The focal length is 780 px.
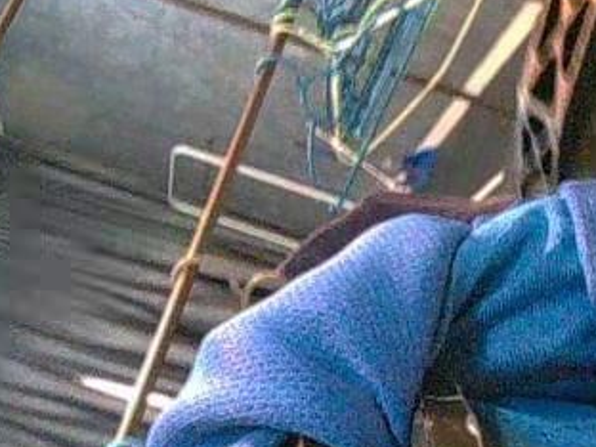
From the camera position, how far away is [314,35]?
2.934ft

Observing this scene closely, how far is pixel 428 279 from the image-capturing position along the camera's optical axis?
9.8 cm

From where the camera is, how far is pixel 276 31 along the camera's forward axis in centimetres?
89.8

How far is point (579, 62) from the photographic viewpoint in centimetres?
14.9

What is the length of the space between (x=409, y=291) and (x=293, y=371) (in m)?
0.019

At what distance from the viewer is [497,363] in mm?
98

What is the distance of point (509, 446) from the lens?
3.65 inches

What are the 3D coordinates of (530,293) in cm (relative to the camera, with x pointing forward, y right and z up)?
(10.0, 3.0, -0.9)

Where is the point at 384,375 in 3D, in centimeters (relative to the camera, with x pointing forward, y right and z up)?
(8.7, 1.0, -1.7)

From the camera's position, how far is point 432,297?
0.096 meters

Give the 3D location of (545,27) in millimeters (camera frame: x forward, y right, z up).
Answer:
(163, 52, 42)

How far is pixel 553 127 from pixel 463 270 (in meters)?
0.071

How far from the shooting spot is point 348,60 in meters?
0.897

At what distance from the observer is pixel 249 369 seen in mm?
88

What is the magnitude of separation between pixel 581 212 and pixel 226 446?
0.054 meters

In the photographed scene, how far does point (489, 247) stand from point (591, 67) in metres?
0.064
